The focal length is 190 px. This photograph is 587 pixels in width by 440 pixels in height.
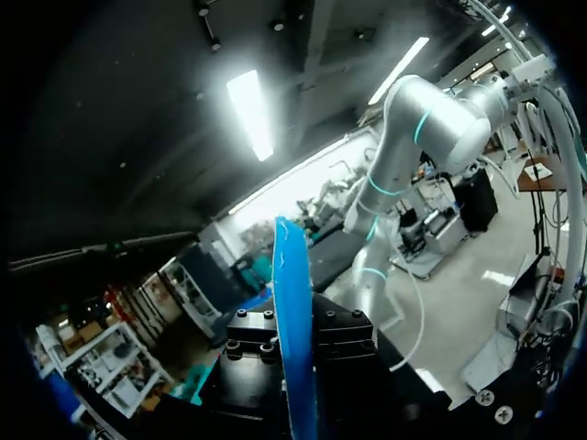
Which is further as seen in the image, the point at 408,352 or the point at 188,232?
the point at 188,232

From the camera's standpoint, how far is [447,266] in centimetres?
139.1

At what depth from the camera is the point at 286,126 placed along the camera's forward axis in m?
3.362

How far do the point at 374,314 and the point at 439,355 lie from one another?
3.423 feet

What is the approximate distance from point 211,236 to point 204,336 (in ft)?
8.383

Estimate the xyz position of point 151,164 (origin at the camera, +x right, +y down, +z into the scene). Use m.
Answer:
(-2.241, -0.927, 2.215)

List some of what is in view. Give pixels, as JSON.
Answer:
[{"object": "insole", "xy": [292, 276]}]

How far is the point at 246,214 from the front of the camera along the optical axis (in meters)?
4.547

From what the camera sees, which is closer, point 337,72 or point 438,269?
point 438,269

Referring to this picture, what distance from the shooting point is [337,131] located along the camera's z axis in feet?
13.388

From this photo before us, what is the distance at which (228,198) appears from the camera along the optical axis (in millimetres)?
4514

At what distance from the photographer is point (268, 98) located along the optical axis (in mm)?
2342

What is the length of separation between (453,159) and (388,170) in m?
0.133

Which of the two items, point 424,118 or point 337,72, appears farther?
point 337,72

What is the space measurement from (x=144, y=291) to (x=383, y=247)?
4.257 meters

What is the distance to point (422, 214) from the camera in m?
1.712

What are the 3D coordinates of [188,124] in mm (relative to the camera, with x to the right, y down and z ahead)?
(-1487, -1361, 2037)

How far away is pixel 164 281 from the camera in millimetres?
3395
